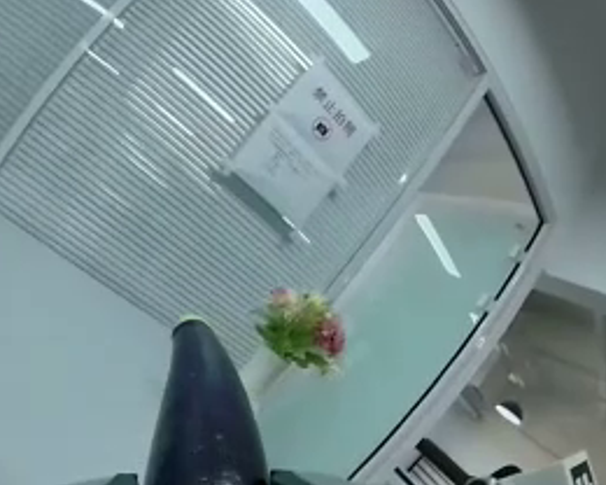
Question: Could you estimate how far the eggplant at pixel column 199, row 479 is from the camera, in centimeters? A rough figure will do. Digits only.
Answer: 9

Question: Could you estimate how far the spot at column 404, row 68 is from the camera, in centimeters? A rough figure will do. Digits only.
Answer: 137

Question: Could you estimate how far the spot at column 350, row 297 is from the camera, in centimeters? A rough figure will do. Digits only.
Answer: 139

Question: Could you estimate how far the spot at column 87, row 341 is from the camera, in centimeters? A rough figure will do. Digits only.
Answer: 55

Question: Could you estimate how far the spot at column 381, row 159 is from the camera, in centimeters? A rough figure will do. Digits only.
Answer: 136

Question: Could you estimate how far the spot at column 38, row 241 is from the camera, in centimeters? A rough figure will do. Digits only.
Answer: 82

